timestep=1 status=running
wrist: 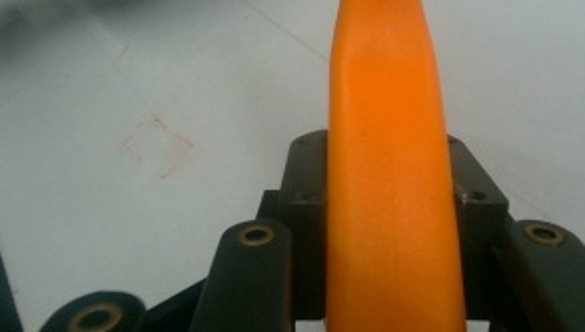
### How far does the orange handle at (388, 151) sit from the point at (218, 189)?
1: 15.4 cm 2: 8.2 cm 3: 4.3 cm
1

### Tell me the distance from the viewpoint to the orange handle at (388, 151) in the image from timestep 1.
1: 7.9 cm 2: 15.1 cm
1

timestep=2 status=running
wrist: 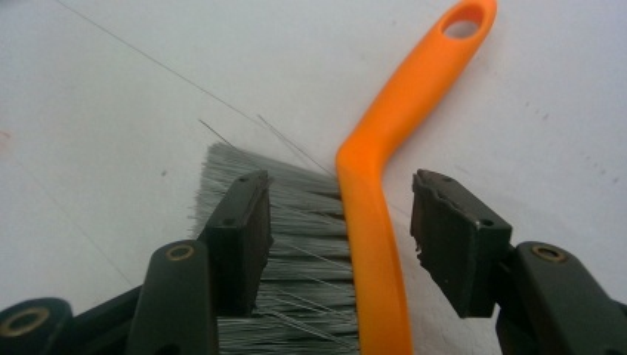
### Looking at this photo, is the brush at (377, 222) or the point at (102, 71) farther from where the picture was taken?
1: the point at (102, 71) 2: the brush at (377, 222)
1

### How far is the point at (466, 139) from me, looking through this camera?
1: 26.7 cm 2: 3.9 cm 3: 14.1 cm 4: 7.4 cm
3

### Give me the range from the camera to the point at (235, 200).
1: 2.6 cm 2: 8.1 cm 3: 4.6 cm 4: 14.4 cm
2

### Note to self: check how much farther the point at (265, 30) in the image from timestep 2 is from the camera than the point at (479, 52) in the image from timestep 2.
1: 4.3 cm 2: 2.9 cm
2

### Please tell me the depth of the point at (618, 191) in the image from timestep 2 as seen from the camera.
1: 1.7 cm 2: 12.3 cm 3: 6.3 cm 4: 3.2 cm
2

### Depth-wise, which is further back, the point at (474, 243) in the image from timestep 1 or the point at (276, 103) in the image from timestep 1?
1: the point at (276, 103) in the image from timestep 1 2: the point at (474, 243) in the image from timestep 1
1

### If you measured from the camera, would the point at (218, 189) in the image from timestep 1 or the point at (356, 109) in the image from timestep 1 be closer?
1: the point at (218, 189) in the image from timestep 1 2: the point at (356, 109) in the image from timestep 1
2

